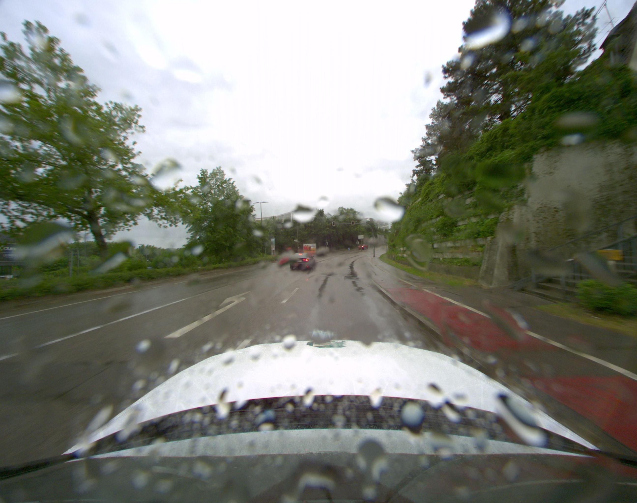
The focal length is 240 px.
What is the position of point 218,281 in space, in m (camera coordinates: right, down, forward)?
(-5.39, 1.61, 12.34)

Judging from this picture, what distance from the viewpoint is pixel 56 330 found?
4851mm

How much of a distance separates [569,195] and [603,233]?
1.53 meters

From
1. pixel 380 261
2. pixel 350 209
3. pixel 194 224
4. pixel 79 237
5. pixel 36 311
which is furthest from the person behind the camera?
pixel 350 209

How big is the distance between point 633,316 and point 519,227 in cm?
475

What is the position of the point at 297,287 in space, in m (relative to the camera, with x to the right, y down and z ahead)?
(-1.07, 1.56, 10.00)

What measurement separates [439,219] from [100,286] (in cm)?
1679

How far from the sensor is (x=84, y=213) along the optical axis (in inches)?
455

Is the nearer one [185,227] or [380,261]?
[185,227]

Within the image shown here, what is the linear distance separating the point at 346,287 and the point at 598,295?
706 centimetres

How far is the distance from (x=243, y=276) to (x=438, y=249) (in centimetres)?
1171

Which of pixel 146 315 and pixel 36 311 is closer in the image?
pixel 146 315

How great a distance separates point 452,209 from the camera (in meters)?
14.2

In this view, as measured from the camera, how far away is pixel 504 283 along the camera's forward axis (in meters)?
8.37

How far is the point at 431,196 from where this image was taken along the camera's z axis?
57.2 feet

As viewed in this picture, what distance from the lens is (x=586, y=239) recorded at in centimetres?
778

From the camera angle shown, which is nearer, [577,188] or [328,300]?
[328,300]

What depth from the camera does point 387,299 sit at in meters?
7.41

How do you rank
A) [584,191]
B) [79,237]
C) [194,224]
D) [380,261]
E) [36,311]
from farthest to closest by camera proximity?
1. [380,261]
2. [194,224]
3. [79,237]
4. [584,191]
5. [36,311]

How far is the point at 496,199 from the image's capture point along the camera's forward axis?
1003 centimetres

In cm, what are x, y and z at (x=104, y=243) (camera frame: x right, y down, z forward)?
(-1100, -36, 1200)

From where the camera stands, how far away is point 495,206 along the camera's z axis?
9587 millimetres

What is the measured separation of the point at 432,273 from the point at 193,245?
19.5m
